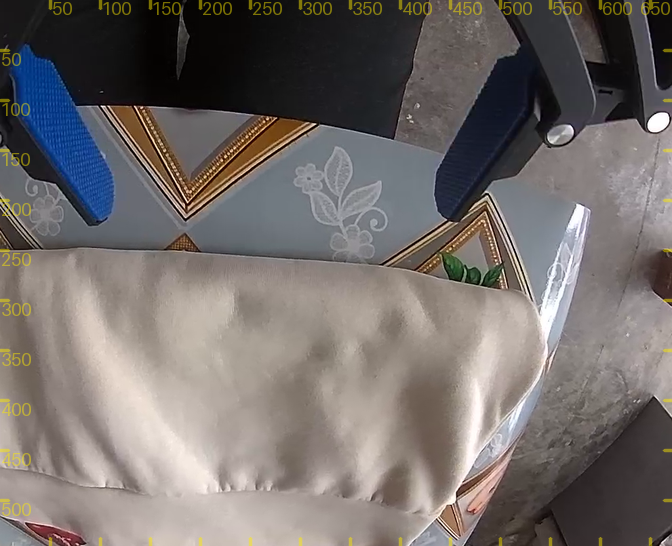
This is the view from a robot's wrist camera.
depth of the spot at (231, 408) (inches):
8
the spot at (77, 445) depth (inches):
7
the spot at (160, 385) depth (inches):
7
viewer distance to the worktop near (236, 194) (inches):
7
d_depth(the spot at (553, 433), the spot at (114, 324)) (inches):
33
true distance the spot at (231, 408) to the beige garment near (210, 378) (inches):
1
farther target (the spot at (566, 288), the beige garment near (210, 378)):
spot at (566, 288)
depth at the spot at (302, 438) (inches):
8
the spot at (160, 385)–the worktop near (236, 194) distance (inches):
4
